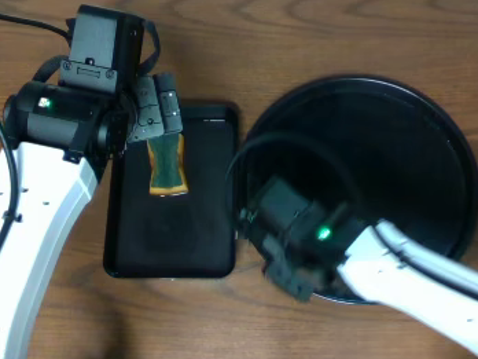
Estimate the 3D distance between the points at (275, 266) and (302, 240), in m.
0.13
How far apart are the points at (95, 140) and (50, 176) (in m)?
0.05
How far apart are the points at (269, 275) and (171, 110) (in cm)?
23.9
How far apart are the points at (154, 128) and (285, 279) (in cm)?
25.1
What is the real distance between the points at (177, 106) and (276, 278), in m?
0.25
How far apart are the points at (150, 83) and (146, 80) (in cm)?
0.5
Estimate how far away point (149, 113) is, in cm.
66.8
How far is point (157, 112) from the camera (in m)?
0.67
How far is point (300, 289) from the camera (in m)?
0.77
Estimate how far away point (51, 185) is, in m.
0.46
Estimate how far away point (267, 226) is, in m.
0.69
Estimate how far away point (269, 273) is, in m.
0.77
